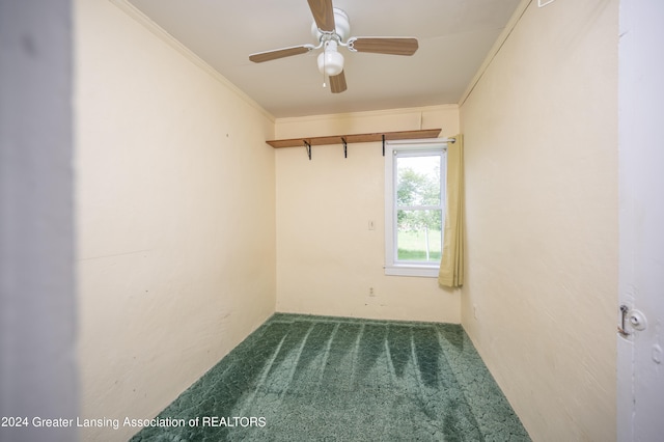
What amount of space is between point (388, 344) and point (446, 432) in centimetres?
88

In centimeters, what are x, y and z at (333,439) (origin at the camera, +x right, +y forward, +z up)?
(1, 129, -122)

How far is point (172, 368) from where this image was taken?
1.53 meters

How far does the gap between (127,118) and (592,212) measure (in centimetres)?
222

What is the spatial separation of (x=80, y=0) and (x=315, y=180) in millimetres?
2095

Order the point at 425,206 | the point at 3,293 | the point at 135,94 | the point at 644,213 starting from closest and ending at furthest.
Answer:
the point at 644,213, the point at 3,293, the point at 135,94, the point at 425,206

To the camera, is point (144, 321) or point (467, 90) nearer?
point (144, 321)

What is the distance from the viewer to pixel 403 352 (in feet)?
6.79

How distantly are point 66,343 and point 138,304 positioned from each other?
312 mm

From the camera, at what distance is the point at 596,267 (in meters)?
0.86

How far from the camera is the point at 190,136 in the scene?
5.57 ft

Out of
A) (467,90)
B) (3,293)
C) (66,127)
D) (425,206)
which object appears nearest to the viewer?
(3,293)

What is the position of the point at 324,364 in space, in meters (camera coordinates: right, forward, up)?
(-0.06, 1.91, -1.19)

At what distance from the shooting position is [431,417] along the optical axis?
1.41m

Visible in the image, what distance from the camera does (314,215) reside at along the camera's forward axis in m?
2.87

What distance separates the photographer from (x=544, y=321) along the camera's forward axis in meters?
1.15

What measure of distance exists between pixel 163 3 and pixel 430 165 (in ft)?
8.65

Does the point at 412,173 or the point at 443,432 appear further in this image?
the point at 412,173

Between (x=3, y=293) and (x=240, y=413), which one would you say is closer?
(x=3, y=293)

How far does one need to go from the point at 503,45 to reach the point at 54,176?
259 cm

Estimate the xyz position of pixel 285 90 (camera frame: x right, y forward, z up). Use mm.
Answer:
(-452, 2254, 1276)

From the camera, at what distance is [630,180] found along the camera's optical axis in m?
0.65

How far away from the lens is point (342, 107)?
263 centimetres
